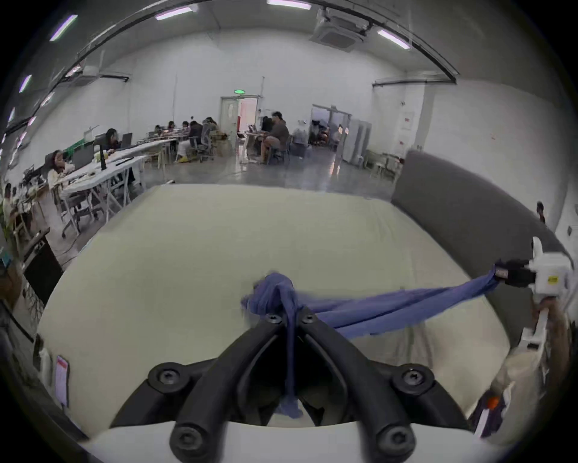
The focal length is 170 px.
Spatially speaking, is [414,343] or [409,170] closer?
[414,343]

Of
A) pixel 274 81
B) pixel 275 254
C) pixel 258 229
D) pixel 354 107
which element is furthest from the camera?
pixel 354 107

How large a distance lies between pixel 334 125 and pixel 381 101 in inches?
100.81

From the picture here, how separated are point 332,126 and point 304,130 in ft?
5.124

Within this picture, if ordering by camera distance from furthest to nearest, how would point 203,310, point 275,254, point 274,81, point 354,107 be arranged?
point 354,107, point 274,81, point 275,254, point 203,310

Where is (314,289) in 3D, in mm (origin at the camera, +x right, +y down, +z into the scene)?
(74, 170, 486)

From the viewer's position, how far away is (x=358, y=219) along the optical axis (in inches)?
35.76

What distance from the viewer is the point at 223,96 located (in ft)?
15.507

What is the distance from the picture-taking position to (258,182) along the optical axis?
271.8cm

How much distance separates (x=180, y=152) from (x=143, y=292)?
14.868ft

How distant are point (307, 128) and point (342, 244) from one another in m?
6.733

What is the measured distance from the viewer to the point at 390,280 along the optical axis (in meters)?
0.539

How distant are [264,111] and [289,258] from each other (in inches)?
264.17

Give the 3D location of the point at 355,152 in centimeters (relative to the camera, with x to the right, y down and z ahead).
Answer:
(254.5, -305.1, 585.9)

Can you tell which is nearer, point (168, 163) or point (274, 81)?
point (168, 163)

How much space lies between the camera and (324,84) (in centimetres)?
492.0

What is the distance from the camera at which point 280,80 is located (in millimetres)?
4707

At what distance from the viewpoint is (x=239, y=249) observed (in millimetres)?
597

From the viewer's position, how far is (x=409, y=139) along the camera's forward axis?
18.128 ft

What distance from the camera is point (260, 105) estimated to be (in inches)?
205.36

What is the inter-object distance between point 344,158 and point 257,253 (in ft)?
23.410

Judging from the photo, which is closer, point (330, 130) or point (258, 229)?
point (258, 229)

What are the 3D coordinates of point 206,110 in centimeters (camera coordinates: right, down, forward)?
(-309.7, -458.8, 490.9)
